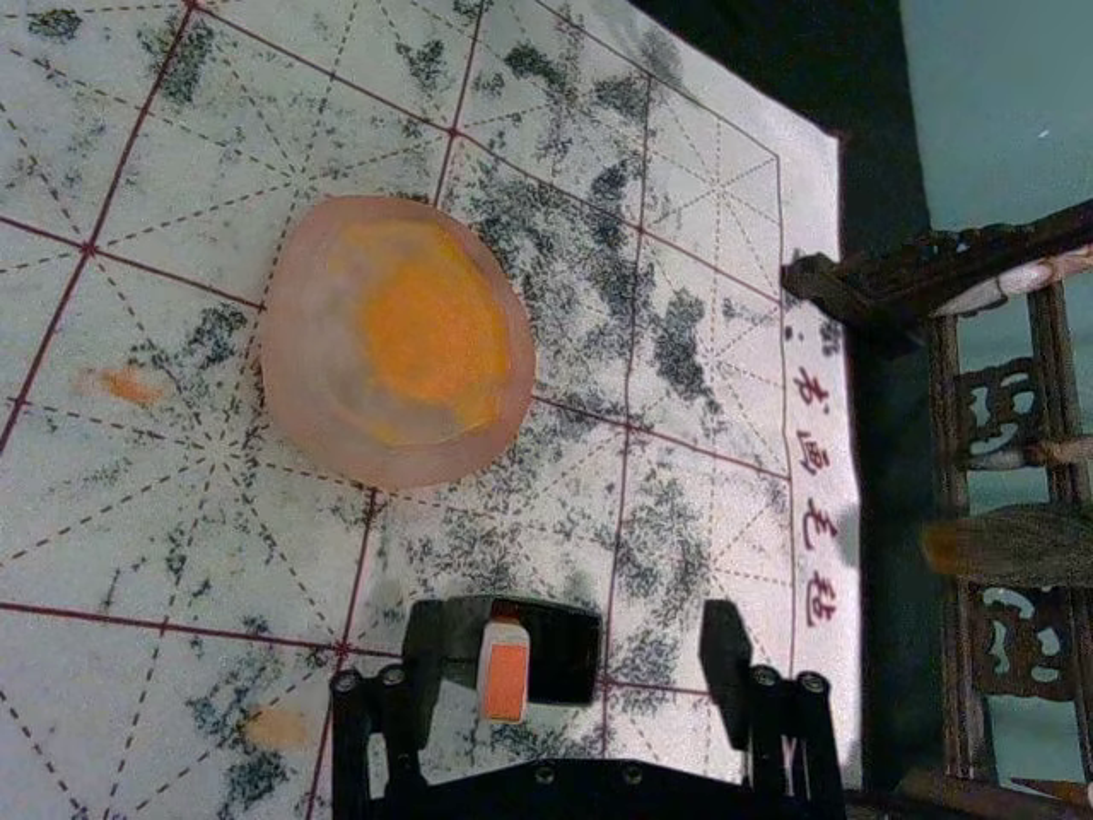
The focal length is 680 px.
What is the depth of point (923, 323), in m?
0.342
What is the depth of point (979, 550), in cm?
25.6
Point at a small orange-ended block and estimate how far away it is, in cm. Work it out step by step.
Position in the image: (506, 641)
Edges: (500, 722), (505, 621)
Size in pixels = sqrt((505 - 500)^2 + (722 - 621)^2) = 101 px
Physical size ≈ 2.2 cm
Depth = focal length * physical size / size in pixels = 680 * 2.2 / 101 = 14.8 cm
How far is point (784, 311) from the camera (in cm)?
36.2
